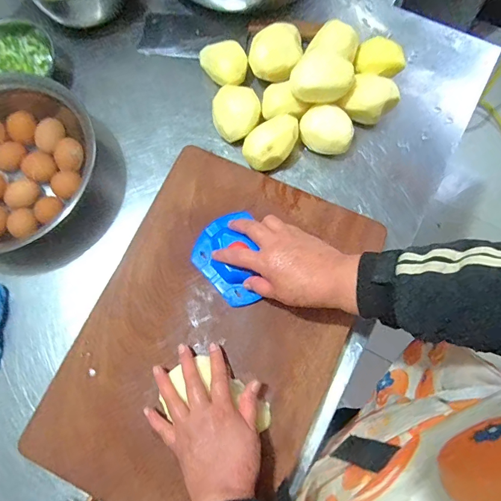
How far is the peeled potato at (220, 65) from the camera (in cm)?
63.2
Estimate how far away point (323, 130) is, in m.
0.571
